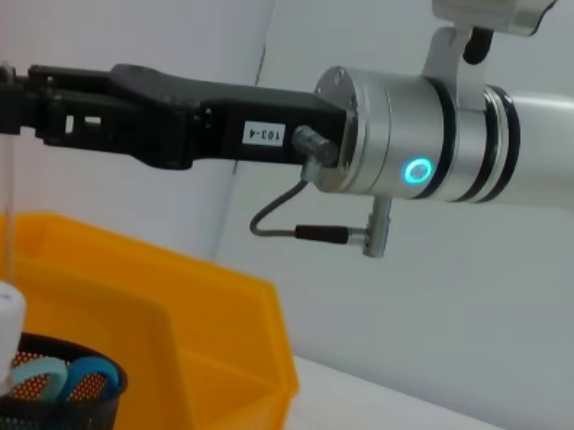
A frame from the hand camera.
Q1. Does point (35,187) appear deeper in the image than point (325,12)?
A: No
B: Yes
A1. A

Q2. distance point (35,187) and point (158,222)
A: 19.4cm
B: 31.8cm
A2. A

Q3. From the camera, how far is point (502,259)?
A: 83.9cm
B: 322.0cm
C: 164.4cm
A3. A

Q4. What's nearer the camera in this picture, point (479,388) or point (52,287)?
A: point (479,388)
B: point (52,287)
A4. B

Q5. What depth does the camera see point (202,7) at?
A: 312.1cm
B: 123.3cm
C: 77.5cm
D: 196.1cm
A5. C

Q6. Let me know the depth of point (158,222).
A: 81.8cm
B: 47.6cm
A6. A

